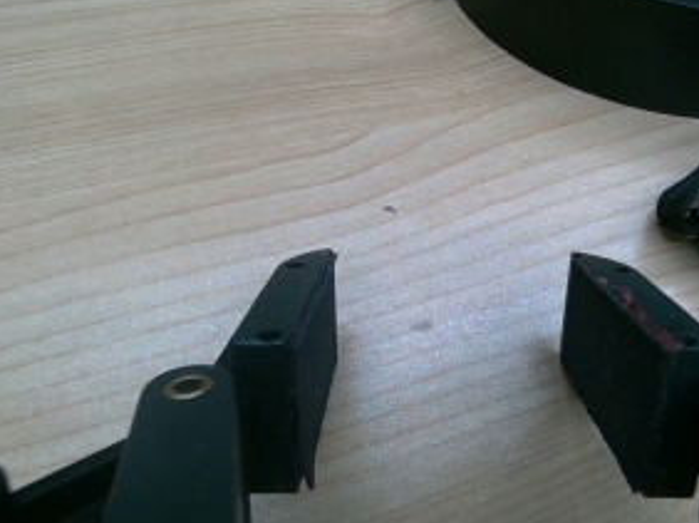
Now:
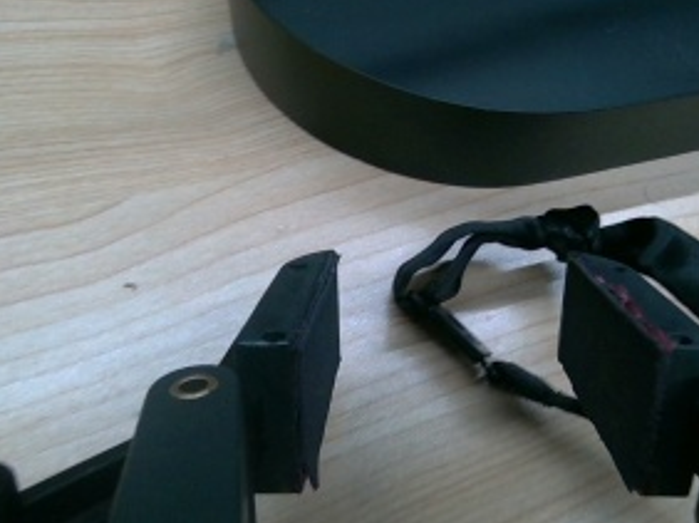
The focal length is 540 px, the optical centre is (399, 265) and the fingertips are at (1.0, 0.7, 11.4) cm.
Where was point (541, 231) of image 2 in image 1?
out of view
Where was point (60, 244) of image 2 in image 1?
[319, 171]
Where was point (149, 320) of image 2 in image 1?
[413, 241]
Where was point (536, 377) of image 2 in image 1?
out of view
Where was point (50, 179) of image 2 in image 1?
[300, 114]
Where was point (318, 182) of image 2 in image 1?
[556, 115]
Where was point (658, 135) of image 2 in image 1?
out of view
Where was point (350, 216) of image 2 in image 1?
[594, 147]
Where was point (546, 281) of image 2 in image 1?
out of view
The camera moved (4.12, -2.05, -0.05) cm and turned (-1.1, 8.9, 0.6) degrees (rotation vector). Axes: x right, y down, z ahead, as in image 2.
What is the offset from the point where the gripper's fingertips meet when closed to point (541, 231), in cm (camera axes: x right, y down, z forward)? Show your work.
Match in image 1: out of view, so can't triangulate
Estimated depth ≈ 11.8 cm
Right of the camera = (x - centre x) * depth / focal length = (541 - 399) * 11.8 / 540 = 3.1 cm
Down from the camera = (y - centre y) * depth / focal length = (231 - 265) * 11.8 / 540 = -0.7 cm
Offset = (right, down, depth) - fingertips = (3.1, -0.7, 11.8) - (1.0, 0.7, 11.4) = (2.1, -1.4, 0.4) cm
Between the fingers? maybe
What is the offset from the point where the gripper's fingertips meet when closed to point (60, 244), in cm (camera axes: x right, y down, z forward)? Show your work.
Match in image 1: (319, 171)
Lens distortion: small
Corrected for the turn = (319, 171) rotated by (1.1, -8.9, -0.6) degrees = (229, 158)
Parallax in x = 229 - 60 = 169 px
Pixels from centre = 229 - 399 = -170 px
Depth = (focal length * move right - pixels from centre * move ahead) / parallax = (540 * 4.12 - (-170) * (-0.05)) / 169 = (2224.8 - 8.5) / 169 = 2216.3 / 169 = 13.1 cm
Right of the camera = (x - centre x) * depth / focal length = (60 - 399) * 13.1 / 540 = -8.2 cm
Down from the camera = (y - centre y) * depth / focal length = (244 - 265) * 13.1 / 540 = -0.5 cm
Offset = (right, down, depth) - fingertips = (-8.2, -0.5, 13.1) - (1.0, 0.7, 11.4) = (-9.2, -1.2, 1.7) cm
Between the fingers? no
